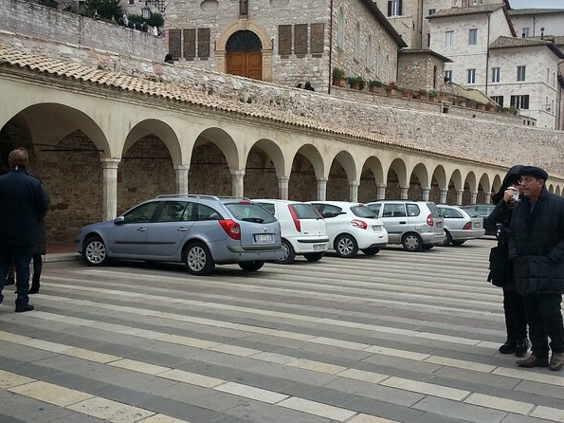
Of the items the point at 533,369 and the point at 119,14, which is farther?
the point at 119,14

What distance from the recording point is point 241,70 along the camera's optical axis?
1617 inches

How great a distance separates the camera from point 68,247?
1793cm

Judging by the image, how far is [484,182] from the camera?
42966 mm

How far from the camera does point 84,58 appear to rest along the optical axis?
18.6 m

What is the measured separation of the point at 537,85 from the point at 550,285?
6861 centimetres

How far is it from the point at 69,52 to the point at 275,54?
885 inches

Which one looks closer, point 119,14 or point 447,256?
point 447,256

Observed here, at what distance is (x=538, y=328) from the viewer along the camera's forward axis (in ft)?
18.7

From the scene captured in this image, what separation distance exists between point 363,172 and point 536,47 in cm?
4151

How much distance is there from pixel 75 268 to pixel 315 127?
13.3 m

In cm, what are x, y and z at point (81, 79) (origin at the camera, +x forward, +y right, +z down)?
(1485, -462, -306)

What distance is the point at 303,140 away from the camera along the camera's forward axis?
24.0 metres

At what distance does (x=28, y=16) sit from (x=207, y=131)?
49.6ft

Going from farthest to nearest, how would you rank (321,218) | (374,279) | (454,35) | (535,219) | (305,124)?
1. (454,35)
2. (305,124)
3. (321,218)
4. (374,279)
5. (535,219)

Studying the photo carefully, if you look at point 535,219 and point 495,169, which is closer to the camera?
point 535,219

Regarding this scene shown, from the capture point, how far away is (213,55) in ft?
134

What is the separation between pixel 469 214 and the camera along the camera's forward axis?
2633 cm

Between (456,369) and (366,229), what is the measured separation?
38.3 feet

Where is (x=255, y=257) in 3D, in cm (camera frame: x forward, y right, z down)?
(1206, -50, 87)

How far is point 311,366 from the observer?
5.52 m

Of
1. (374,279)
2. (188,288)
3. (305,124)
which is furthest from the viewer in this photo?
(305,124)

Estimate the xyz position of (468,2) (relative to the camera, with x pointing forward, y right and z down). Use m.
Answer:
(74.75, 21.89, -24.50)
